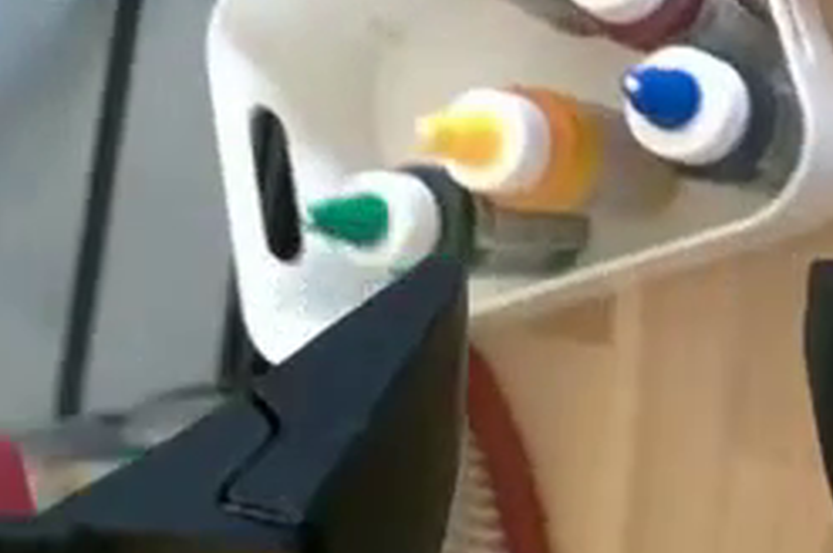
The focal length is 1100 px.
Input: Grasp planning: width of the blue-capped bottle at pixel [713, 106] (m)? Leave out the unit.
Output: 0.030
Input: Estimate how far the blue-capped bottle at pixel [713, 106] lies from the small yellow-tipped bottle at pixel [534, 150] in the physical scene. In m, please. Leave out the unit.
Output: 0.053
